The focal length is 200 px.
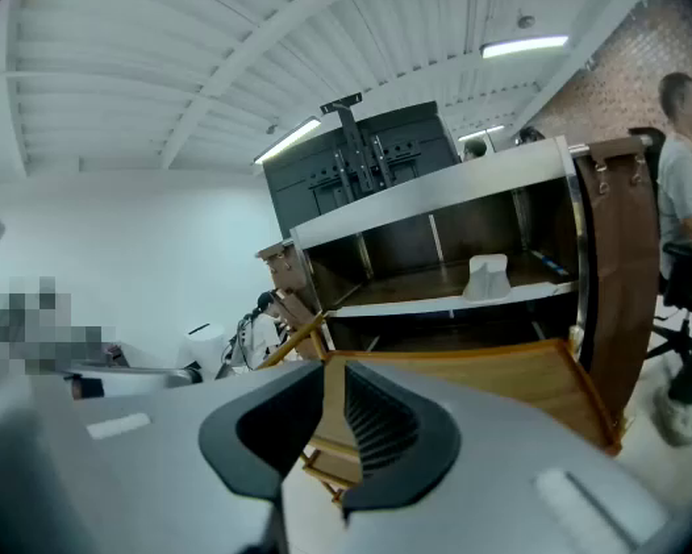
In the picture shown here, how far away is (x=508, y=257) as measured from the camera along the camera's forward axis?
62.9cm

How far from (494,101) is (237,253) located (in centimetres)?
619.1

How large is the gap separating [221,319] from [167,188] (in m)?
1.96

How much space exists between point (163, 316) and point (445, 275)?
2.77 m

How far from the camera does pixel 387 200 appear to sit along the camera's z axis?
1.464 ft

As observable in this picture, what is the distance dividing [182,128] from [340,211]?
2489 mm

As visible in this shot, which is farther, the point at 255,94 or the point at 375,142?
the point at 255,94

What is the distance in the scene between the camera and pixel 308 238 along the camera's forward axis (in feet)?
1.96

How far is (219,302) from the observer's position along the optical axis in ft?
8.09

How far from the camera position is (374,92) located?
7.583 ft

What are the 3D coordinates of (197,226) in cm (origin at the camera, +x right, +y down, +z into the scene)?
(-206.9, -67.3, 231.3)

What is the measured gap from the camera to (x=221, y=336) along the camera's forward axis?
1.92 meters

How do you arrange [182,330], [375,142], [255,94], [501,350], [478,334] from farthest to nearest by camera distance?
[182,330] > [255,94] > [375,142] > [478,334] > [501,350]

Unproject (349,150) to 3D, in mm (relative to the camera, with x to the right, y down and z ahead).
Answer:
(26, -713, 998)

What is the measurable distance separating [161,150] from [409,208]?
10.386 feet

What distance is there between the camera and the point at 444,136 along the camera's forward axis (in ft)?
3.25

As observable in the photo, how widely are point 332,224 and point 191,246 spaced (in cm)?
264.0

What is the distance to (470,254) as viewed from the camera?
770mm

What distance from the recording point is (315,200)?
1.16 metres

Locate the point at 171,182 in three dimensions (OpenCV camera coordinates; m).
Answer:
(-2.393, -1.268, 1.984)

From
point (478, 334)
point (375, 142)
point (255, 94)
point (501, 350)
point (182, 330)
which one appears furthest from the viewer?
point (182, 330)

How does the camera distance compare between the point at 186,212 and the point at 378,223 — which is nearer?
the point at 378,223

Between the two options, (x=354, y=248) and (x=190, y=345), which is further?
(x=190, y=345)
